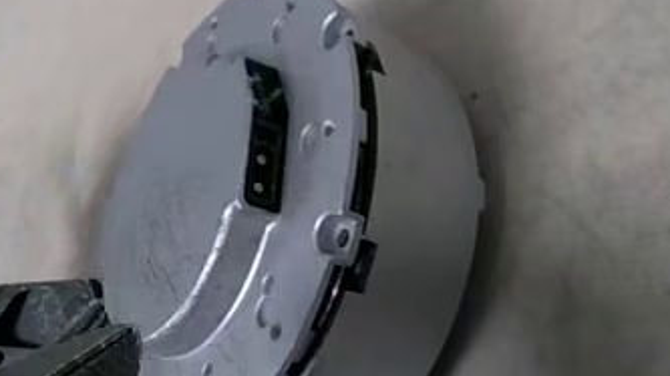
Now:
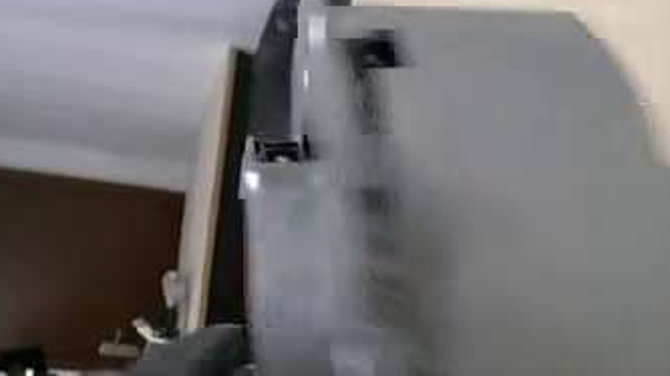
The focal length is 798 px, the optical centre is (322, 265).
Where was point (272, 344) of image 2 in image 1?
moved
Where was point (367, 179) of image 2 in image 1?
moved
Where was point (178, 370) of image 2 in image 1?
on the gripper
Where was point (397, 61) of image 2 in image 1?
on the gripper
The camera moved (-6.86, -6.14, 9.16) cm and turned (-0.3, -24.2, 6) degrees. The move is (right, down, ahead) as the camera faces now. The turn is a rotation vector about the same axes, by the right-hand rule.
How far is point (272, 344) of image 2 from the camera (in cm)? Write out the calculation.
Match in image 1: it moved, so can't triangulate
Depth ≈ 8.4 cm
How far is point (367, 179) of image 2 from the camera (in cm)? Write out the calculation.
Match in image 1: it moved, so can't triangulate
Depth ≈ 7.6 cm
